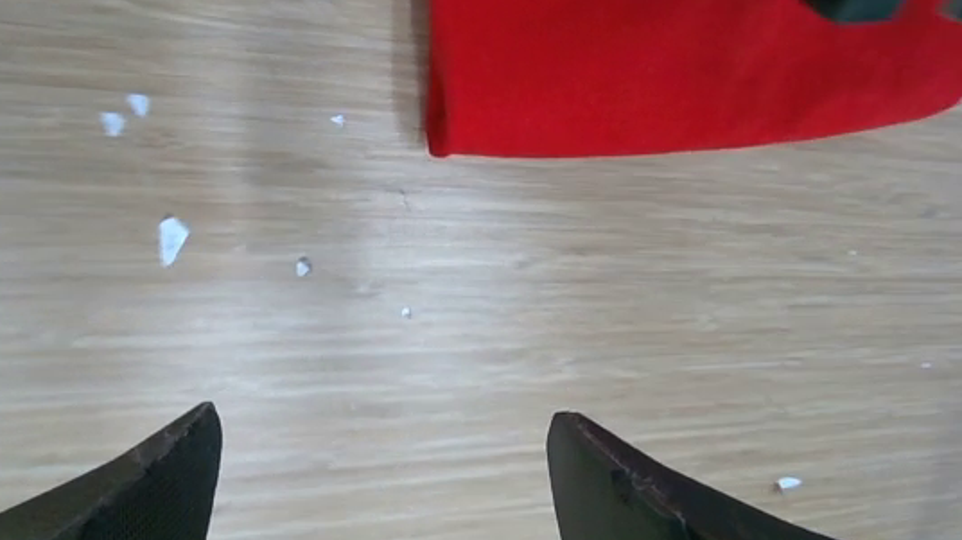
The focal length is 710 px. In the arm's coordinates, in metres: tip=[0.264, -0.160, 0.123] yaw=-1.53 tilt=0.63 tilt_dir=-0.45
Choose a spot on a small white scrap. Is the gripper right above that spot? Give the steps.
Small white scrap: pixel (174, 234)
Spot straight below the gripper: (283, 285)
Error right in the picture ≈ -0.036 m
Error up in the picture ≈ 0.020 m
Picture right, in the arm's axes = (cos(yaw), sin(yaw)) = (cos(-1.53), sin(-1.53)) = (0.041, -0.999)
Picture up, in the arm's axes = (-sin(yaw), cos(yaw)) = (0.999, 0.041)
Move = error right × picture right + error up × picture up = -0.036 × (0.041, -0.999) + 0.020 × (0.999, 0.041) = (0.019, 0.037) m
Goal = tip + move = (0.264, -0.160) + (0.019, 0.037) = (0.283, -0.123) m
Distance to move = √(0.019² + 0.037²) = 0.042 m
Lined up (within 0.02 m)? 0.042 ≥ 0.02, so no
